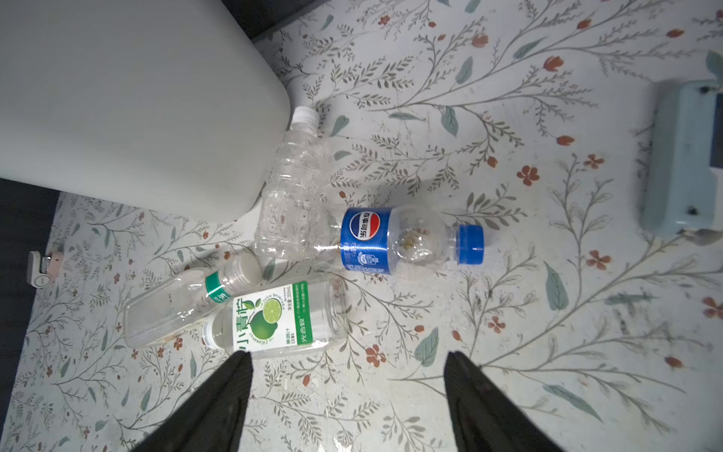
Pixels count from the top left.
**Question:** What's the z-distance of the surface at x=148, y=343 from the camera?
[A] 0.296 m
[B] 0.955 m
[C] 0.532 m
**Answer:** [A]

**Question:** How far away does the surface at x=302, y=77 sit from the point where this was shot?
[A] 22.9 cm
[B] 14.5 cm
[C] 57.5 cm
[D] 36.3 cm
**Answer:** [D]

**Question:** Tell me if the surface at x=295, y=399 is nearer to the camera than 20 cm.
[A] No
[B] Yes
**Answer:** [A]

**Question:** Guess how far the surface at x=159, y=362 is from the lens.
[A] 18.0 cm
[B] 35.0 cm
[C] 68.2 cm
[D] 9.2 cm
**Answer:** [B]

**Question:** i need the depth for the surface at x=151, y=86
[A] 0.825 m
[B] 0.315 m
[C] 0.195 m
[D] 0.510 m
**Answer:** [C]

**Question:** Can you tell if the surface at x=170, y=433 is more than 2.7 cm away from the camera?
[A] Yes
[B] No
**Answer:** [A]

